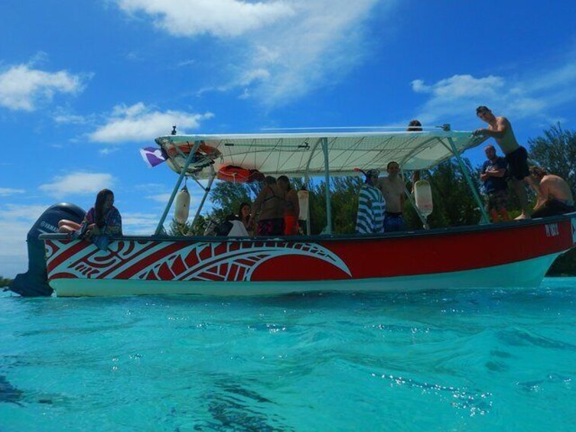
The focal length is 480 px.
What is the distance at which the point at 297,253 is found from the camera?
6.36m

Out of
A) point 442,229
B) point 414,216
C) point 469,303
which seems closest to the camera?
point 469,303

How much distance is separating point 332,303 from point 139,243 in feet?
9.44

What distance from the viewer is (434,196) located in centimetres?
1615

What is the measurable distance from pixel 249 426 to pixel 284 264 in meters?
4.51

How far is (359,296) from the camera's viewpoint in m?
6.00

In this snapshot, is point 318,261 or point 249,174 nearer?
point 318,261

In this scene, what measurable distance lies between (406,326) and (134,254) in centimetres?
423

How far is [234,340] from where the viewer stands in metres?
3.43

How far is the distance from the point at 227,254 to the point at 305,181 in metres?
3.12

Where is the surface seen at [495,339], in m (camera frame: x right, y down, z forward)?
(1.34, 0.80, 3.15)

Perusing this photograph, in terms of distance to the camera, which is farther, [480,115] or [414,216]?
[414,216]

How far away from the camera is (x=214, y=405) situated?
6.94ft

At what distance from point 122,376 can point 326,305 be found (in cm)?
300

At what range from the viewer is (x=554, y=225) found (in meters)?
6.54

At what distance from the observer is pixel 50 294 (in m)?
7.88

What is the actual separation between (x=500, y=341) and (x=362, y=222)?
355 cm

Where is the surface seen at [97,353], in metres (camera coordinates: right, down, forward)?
(-1.25, 0.90, 3.16)

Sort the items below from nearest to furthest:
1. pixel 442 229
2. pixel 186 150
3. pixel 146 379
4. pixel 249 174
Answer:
pixel 146 379
pixel 442 229
pixel 186 150
pixel 249 174

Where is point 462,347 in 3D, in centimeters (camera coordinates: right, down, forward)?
(108, 82, 303)

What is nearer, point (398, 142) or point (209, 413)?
point (209, 413)

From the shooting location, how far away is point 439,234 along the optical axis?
6147mm

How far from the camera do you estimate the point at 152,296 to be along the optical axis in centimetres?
665
